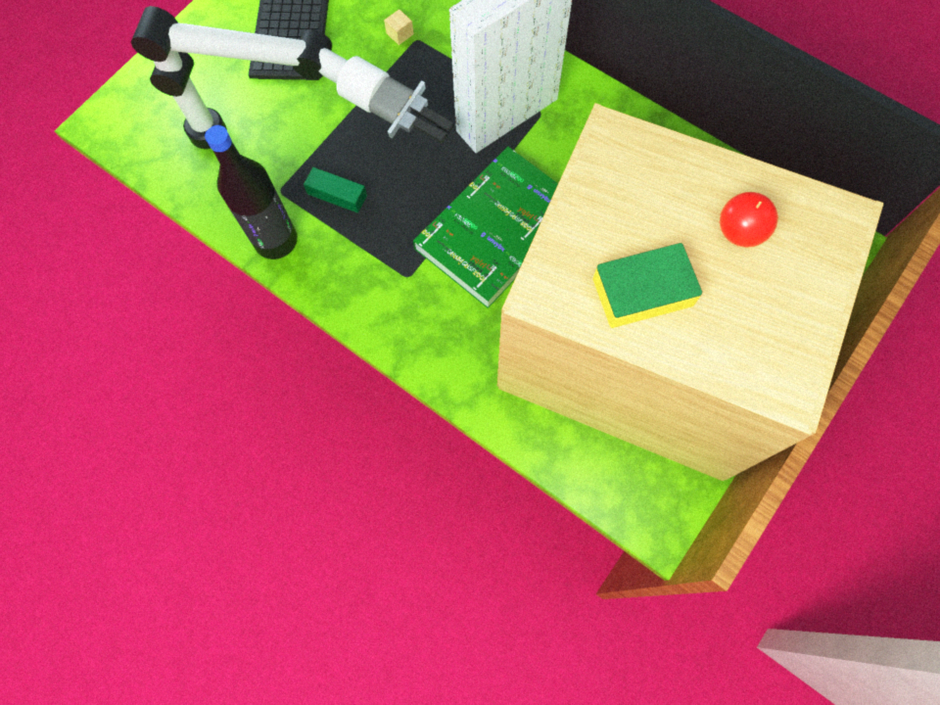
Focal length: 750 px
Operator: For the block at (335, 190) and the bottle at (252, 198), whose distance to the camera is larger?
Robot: The block.
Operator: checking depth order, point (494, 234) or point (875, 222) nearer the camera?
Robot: Point (875, 222).
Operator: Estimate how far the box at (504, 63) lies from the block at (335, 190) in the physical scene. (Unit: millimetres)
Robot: 349 millimetres.
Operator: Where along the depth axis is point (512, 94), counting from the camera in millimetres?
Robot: 1255 millimetres.
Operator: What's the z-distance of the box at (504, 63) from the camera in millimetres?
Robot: 1166 millimetres.
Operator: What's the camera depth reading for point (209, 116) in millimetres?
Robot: 1308 millimetres.
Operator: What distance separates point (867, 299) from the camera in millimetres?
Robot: 1098 millimetres.
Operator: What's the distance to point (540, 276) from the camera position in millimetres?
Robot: 905 millimetres.
